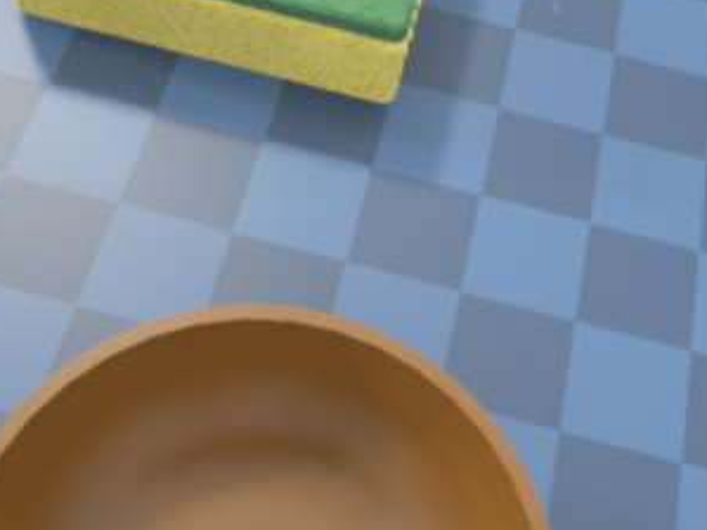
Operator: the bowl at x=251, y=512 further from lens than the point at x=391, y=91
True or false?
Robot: false
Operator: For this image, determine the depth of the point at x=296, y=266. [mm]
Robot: About 232 millimetres from the camera.
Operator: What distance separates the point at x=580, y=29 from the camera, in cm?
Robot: Estimated at 27.2 centimetres.
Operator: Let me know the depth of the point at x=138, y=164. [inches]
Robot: 9.4 inches or so.
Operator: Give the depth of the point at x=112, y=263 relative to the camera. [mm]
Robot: 228 millimetres.
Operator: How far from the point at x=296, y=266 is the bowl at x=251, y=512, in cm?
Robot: 5.6 centimetres or so.
